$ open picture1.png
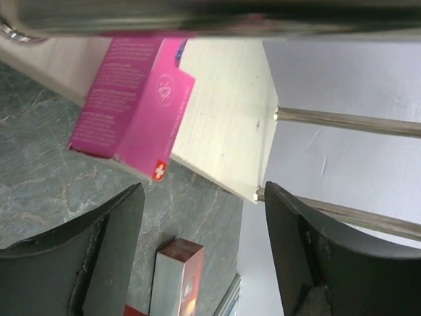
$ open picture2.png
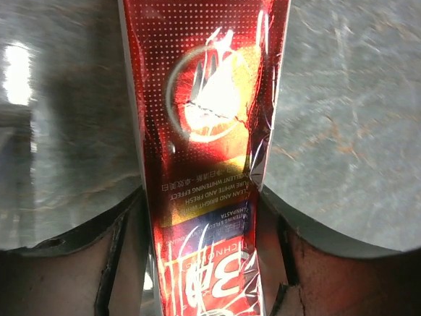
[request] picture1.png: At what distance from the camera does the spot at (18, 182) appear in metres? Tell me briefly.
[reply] Depth: 0.178 metres.
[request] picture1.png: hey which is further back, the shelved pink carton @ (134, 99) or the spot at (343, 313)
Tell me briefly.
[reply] the shelved pink carton @ (134, 99)
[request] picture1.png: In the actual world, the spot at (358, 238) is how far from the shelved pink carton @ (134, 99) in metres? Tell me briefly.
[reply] About 0.098 metres.
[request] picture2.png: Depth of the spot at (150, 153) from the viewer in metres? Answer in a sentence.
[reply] The camera is 0.101 metres from the spot at (150, 153).
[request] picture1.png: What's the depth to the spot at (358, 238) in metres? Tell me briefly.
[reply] 0.076 metres.
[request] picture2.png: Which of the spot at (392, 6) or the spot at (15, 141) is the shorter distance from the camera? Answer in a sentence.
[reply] The spot at (15, 141) is nearer the lens.
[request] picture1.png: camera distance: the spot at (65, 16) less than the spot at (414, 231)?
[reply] Yes
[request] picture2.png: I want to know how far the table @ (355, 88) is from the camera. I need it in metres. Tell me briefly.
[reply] Approximately 0.188 metres.
